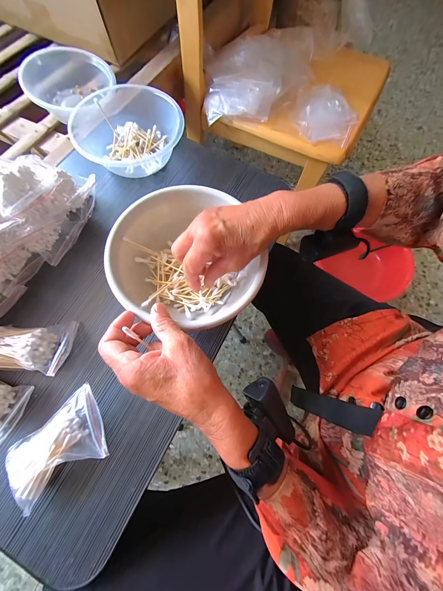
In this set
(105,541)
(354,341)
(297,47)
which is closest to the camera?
(105,541)

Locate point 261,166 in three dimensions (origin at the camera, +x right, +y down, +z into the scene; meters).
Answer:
(0.183, -0.581, 1.066)

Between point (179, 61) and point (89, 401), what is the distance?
69.6 cm

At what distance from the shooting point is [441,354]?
9.32 inches

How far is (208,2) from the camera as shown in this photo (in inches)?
26.57

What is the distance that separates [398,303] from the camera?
2.846 feet

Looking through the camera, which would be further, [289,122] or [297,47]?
[297,47]

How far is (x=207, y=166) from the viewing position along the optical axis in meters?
0.407

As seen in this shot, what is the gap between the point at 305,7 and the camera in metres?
0.930

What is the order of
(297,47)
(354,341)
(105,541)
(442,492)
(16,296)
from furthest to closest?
(297,47), (354,341), (16,296), (105,541), (442,492)

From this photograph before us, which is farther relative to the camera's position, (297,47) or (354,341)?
(297,47)

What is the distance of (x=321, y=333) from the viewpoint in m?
0.392

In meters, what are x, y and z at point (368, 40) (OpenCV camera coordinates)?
(0.667, -1.160, 1.071)

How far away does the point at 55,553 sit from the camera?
0.788ft

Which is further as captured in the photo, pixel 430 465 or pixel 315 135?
pixel 315 135

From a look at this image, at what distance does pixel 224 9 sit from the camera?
68.7 cm

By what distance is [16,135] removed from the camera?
48.2 cm

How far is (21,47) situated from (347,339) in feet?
3.252

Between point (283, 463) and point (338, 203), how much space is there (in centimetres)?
26.1

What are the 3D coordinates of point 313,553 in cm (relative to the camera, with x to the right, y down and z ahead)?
(7.7, 21.6, 19.7)

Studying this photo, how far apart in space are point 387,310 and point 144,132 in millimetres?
504

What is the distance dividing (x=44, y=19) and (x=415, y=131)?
1507 millimetres

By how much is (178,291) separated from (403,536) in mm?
308
